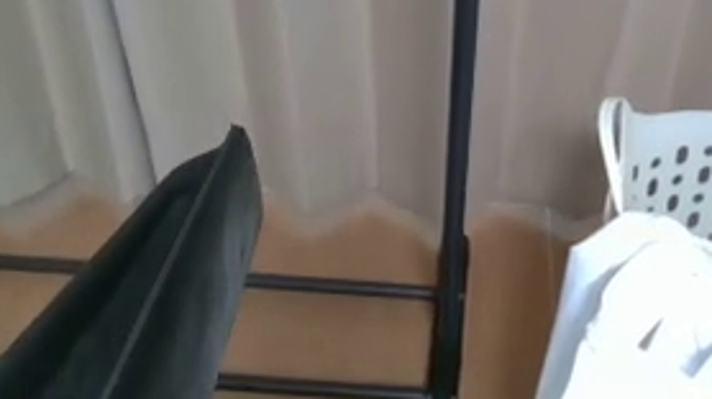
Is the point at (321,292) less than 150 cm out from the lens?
Yes
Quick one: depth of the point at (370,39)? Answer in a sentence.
It's roughly 112.6 cm from the lens.
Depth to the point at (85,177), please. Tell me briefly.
Looks like 131.4 cm.
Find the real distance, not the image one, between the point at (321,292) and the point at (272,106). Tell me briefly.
Around 26.0 cm, point to point.
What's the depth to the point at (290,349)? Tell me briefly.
108.1 cm, roughly.
